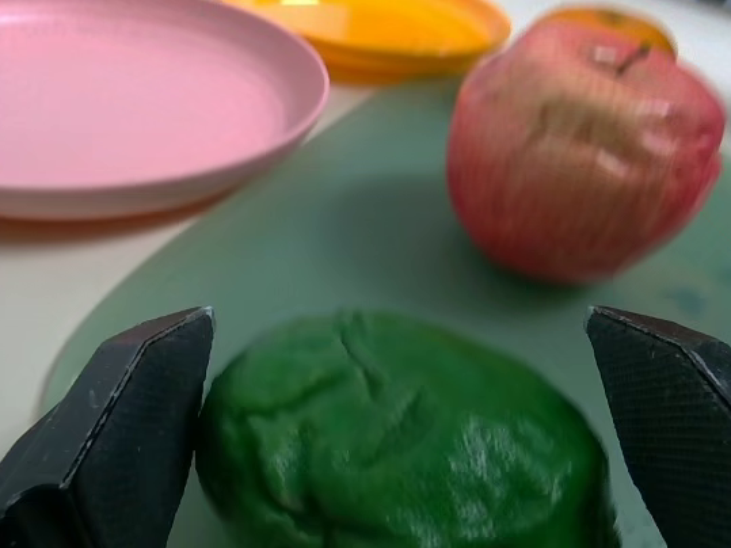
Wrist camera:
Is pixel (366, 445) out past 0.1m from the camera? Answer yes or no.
no

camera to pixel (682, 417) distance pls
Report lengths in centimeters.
~7.3cm

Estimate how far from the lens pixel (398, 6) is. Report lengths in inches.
~16.0in

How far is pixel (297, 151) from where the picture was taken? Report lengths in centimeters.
~22.4cm

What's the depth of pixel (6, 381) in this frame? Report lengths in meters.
~0.124m

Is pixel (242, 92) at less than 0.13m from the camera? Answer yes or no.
no

